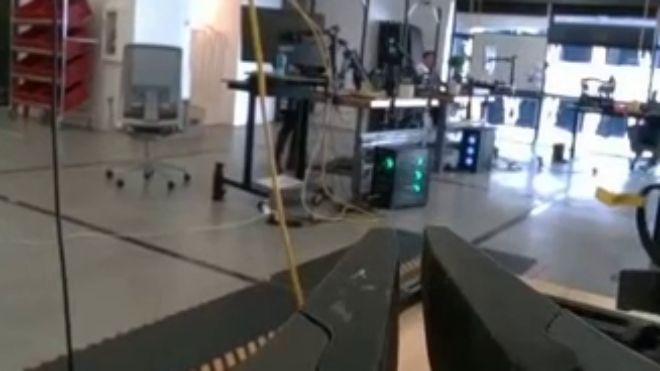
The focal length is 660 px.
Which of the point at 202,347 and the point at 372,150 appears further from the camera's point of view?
the point at 372,150

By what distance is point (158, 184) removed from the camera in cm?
484.9

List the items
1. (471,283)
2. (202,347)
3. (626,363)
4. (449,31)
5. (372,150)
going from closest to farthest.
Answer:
(626,363) → (471,283) → (202,347) → (372,150) → (449,31)

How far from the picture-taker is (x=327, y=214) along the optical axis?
437.2 centimetres

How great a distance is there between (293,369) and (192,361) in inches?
94.52

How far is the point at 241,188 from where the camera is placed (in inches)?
183.40

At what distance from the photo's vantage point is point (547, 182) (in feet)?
18.043

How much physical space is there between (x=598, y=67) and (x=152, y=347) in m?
4.325

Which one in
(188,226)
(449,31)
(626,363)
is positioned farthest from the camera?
(449,31)

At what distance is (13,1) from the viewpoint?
599.3 centimetres

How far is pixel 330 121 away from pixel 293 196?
63.4 cm

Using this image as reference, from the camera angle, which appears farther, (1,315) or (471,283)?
(1,315)

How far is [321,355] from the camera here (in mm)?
64

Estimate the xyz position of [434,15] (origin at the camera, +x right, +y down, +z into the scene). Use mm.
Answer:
(933, -1509, 5664)

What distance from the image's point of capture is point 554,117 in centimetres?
540.8

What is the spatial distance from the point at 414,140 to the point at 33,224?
2.645 meters

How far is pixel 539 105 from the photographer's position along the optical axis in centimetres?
534.1

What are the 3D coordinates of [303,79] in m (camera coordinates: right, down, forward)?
(-0.169, -0.711, 4.355)

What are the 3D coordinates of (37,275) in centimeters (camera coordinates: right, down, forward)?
(-132.4, 40.4, 304.2)

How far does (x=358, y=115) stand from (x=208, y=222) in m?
1.387

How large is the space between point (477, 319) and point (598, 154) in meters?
5.688

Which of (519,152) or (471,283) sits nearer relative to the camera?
(471,283)

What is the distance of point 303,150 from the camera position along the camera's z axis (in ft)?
15.665
